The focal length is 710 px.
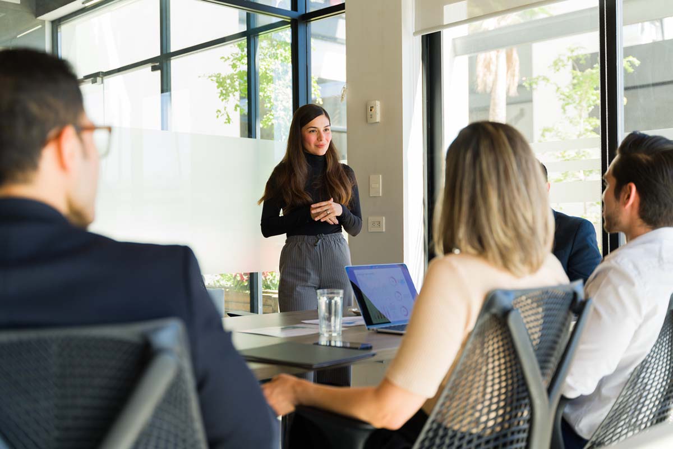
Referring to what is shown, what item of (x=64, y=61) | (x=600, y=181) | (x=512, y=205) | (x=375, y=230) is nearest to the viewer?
(x=64, y=61)

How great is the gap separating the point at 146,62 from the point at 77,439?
3755 mm

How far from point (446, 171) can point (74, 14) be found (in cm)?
320

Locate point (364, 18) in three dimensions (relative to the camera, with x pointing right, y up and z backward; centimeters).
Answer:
(18, 135, -464)

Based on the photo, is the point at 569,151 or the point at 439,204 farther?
the point at 569,151

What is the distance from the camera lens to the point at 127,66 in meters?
4.09

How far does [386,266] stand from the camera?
2496 mm

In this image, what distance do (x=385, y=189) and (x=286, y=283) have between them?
1.38 meters

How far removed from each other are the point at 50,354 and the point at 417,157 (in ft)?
13.1

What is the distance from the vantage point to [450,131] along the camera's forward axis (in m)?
4.69

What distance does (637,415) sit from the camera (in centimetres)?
166

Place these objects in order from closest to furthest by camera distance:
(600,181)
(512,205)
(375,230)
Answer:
(512,205) < (600,181) < (375,230)

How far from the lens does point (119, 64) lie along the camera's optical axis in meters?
4.05

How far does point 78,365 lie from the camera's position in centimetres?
74

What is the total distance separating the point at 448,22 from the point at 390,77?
49cm

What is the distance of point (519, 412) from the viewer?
127cm

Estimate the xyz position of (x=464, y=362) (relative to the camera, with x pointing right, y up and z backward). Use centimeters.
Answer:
(21, -23, -118)

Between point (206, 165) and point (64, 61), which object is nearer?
point (64, 61)

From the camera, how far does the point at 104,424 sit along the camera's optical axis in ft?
2.48

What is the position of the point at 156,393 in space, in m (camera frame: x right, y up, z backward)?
(-0.19, -0.17, -0.73)

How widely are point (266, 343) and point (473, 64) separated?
3121mm

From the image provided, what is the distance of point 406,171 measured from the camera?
447 cm
